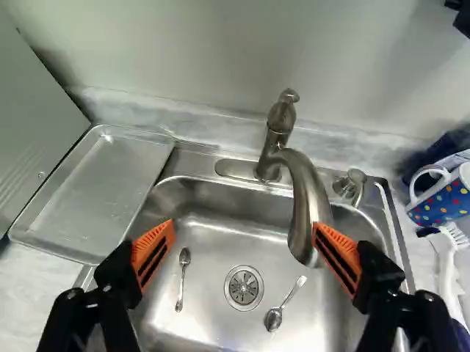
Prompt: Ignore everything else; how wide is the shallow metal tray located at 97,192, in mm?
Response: 327 millimetres

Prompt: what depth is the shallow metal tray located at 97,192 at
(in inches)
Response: 15.9 inches

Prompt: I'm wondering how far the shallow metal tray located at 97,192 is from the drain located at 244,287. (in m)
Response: 0.458 metres

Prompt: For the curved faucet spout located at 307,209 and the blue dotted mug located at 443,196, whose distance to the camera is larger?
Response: the blue dotted mug

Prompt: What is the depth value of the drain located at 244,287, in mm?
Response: 513 millimetres

